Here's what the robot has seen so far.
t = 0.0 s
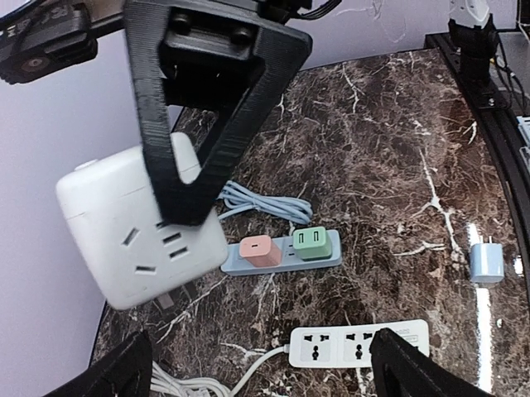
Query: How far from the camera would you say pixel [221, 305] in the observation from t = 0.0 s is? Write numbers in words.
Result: Forty centimetres.
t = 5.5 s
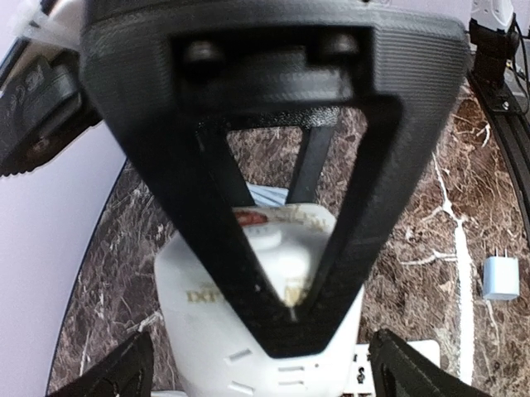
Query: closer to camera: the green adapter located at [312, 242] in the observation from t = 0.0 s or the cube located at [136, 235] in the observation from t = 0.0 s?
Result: The cube.
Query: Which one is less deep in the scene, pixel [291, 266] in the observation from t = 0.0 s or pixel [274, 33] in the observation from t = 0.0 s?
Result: Pixel [274, 33] in the observation from t = 0.0 s.
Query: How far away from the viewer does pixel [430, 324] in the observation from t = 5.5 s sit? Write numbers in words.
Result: Twenty-four centimetres.
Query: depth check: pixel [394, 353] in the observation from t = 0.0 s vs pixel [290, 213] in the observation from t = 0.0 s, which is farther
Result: Pixel [290, 213] in the observation from t = 0.0 s.
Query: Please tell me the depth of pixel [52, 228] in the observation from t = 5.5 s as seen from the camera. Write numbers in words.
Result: Forty-three centimetres.
